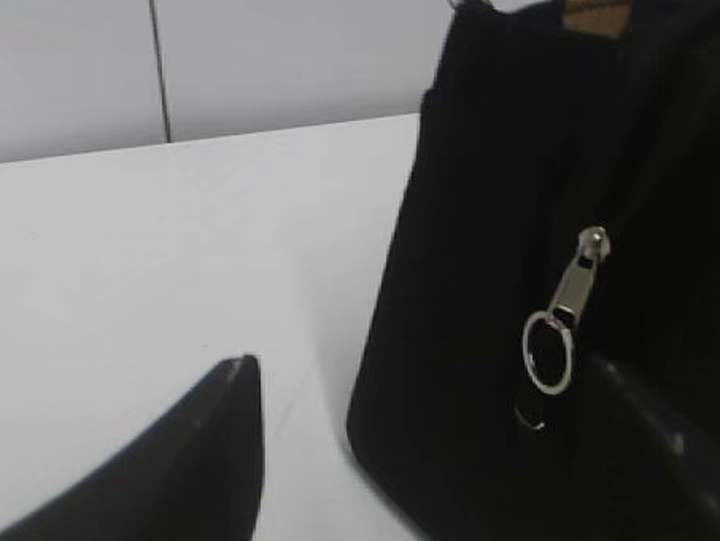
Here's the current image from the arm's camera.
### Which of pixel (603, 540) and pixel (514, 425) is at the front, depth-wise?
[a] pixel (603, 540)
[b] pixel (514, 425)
a

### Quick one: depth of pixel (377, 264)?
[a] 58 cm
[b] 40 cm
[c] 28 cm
b

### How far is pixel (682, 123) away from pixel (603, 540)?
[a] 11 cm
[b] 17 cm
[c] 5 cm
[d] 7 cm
a

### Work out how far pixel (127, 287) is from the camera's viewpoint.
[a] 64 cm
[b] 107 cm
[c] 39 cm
c

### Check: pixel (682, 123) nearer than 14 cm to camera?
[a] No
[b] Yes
a

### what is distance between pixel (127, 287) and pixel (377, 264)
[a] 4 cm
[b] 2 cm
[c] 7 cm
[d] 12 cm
d

